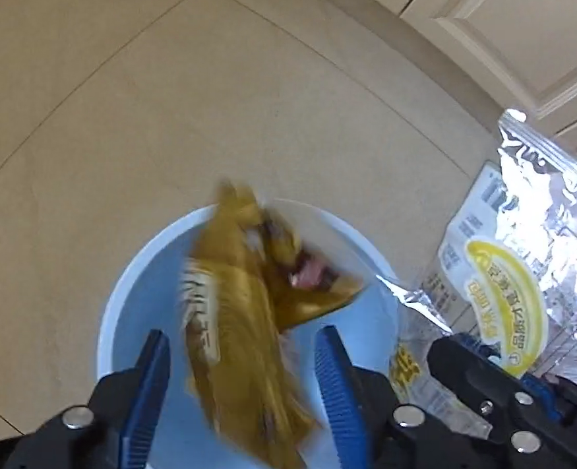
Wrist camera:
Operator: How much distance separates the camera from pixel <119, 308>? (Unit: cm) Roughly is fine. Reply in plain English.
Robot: 24 cm.
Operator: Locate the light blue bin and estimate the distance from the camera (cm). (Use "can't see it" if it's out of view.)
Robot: <132, 324>, 27 cm
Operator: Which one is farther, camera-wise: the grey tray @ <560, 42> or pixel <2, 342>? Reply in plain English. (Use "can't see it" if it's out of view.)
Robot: can't see it
